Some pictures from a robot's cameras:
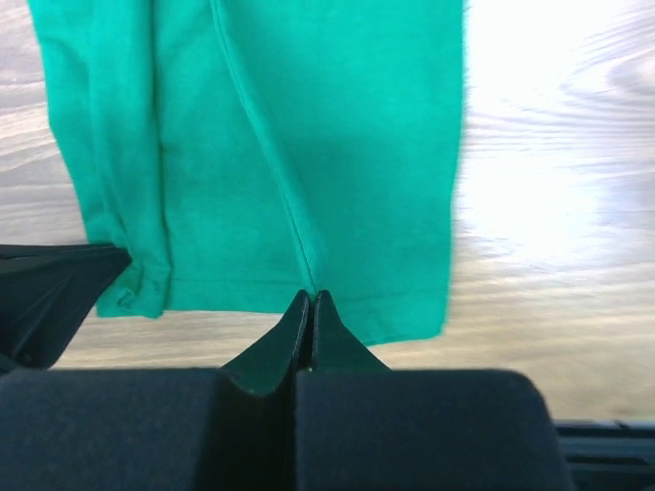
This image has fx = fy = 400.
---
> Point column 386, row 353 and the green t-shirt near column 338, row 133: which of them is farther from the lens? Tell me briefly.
Point column 386, row 353 lies farther out.
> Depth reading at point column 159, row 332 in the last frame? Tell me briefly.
Approximately 10.5 inches.
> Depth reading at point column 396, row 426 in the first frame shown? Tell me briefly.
1.2 inches or so.
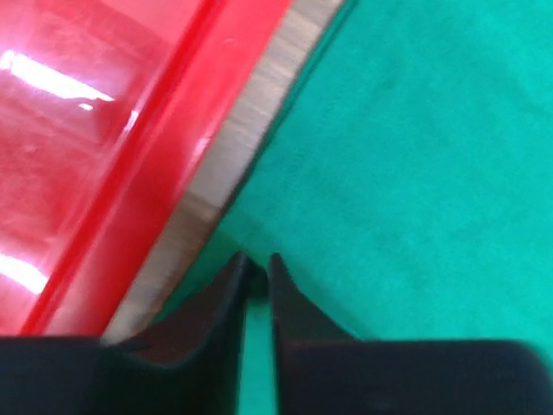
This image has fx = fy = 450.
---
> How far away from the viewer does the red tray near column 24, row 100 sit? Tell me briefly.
It's about 6.1 inches away.
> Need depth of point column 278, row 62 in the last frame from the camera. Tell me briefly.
Roughly 7.1 inches.
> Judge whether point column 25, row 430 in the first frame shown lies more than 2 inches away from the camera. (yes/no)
no
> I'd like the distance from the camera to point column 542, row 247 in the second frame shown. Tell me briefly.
I'd say 9.0 inches.
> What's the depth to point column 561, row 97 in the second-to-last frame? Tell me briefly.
The depth is 7.2 inches.
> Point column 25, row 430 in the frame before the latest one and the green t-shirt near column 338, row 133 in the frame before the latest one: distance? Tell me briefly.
About 7.6 inches.
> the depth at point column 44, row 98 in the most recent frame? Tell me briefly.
6.2 inches, roughly.
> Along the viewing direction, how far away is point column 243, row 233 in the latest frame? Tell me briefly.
It's 7.4 inches away.
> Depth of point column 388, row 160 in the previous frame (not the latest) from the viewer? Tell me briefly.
Estimated at 8.1 inches.
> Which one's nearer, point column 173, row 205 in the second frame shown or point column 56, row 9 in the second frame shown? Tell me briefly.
Point column 173, row 205 in the second frame shown, it seems.
